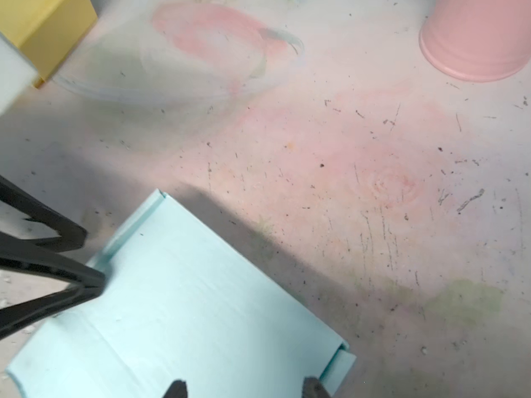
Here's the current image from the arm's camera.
range to the yellow box at (32, 2) from gripper tips: 39.7 centimetres
